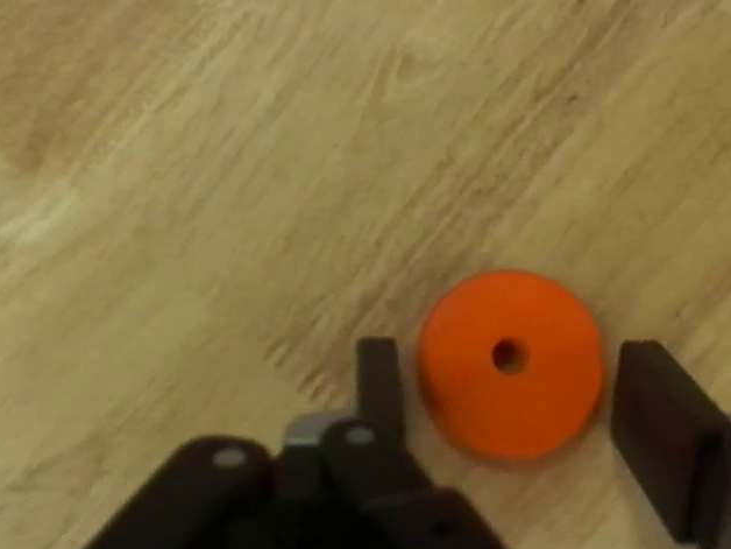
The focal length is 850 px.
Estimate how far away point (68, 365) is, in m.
0.177
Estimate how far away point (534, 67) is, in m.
0.191
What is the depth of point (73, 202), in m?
0.184
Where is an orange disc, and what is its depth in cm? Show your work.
Position in the image: (508, 339)
Opposite edges: (510, 271), (510, 459)
Span in the image = 459 - 271 = 188 px
True span ≈ 3.7 cm
Depth = focal length * true span / span in the image = 850 * 3.7 / 188 = 16.7 cm
